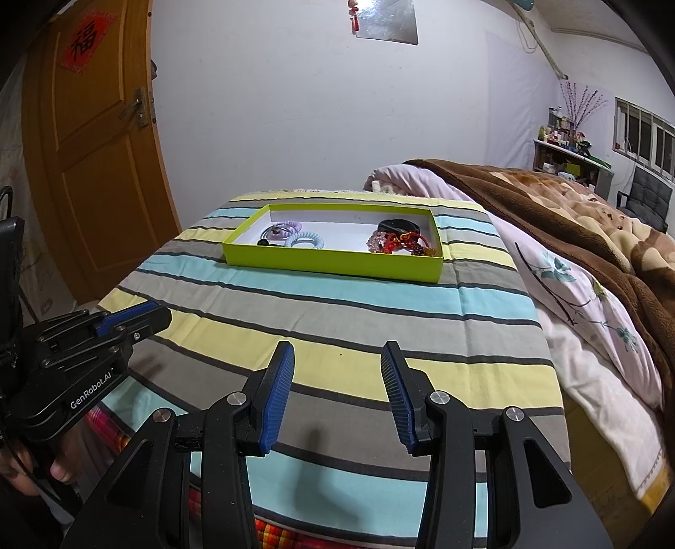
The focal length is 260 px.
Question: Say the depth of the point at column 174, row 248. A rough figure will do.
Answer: 16 inches

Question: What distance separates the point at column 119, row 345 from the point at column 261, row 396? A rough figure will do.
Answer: 4 inches

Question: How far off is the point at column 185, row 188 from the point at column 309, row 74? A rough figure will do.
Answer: 36 inches

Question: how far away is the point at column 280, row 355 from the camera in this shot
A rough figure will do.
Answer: 4 inches

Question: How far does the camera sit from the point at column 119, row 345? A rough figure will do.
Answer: 4 inches

